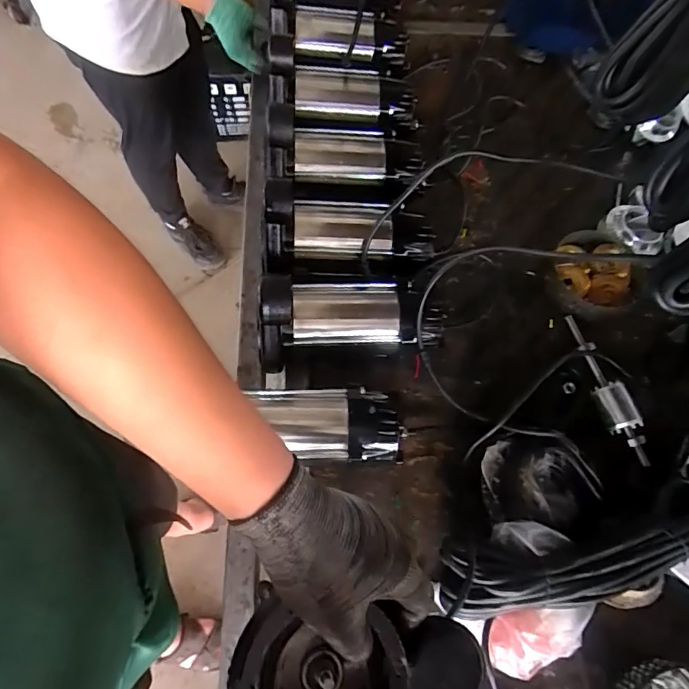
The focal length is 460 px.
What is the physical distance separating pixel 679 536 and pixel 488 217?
0.519 metres

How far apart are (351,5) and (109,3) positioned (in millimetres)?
433

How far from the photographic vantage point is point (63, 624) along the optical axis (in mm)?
251

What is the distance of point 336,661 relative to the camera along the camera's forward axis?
31.8cm

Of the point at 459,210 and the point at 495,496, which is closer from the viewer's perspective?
the point at 495,496

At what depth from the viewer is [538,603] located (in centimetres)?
46.7

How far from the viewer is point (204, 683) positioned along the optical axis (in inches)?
44.80

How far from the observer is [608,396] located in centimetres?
60.3

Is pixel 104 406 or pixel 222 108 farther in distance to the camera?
pixel 222 108

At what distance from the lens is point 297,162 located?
2.203ft

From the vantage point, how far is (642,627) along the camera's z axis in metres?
0.537

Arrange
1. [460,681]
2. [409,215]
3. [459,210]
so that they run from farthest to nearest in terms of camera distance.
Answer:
[459,210] > [409,215] > [460,681]

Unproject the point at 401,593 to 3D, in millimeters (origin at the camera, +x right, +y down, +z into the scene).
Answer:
(38, 165, 307)

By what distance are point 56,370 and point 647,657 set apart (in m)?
0.662

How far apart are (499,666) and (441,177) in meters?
0.658

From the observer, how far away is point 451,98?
2.750 feet

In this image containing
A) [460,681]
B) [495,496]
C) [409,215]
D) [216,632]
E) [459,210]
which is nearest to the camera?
[460,681]

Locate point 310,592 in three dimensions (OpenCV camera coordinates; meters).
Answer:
(-0.020, 0.147, 0.273)

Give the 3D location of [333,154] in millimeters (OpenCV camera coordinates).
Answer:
(-16, -277, 673)

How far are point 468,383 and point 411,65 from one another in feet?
1.978

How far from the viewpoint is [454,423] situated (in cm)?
60.1

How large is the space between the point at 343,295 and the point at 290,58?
0.358m

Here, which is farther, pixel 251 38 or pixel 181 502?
pixel 181 502
